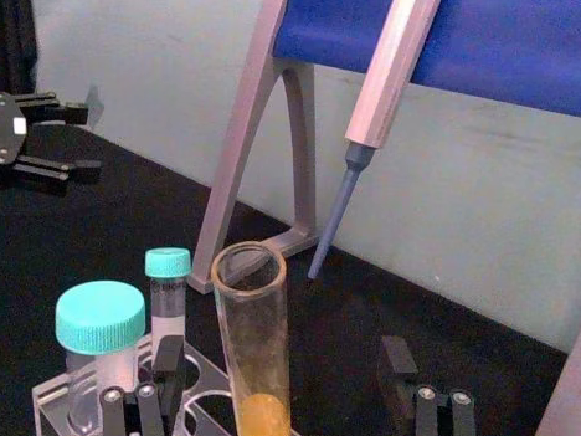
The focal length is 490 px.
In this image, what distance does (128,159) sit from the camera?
0.72 metres

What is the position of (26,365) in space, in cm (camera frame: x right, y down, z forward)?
(-18.0, 10.1, 32.6)

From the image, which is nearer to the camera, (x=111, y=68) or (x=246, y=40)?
(x=246, y=40)

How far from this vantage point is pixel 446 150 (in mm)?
444

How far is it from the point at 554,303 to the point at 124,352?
36.7cm

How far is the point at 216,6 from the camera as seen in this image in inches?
22.77

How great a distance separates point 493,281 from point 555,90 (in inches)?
8.77

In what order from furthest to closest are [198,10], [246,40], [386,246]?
[198,10] → [246,40] → [386,246]

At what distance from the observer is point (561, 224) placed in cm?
40.2

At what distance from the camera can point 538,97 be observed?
0.900 feet

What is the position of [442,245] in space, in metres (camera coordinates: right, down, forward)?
(0.142, 0.025, 0.470)

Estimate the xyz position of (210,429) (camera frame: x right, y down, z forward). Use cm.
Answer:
(-4.1, 10.8, 25.3)

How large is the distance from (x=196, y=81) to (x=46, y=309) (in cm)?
36.4

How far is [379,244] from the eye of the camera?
0.51 metres

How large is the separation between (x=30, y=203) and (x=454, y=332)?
473mm

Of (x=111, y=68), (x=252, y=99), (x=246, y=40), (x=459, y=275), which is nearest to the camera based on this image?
(x=252, y=99)

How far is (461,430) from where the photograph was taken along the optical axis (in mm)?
130

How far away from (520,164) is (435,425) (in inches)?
13.02

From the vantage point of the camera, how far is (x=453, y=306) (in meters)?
0.46

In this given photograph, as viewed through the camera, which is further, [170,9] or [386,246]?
[170,9]

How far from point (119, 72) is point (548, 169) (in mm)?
609

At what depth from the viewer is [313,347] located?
1.261ft

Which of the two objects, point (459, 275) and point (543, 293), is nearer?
point (543, 293)
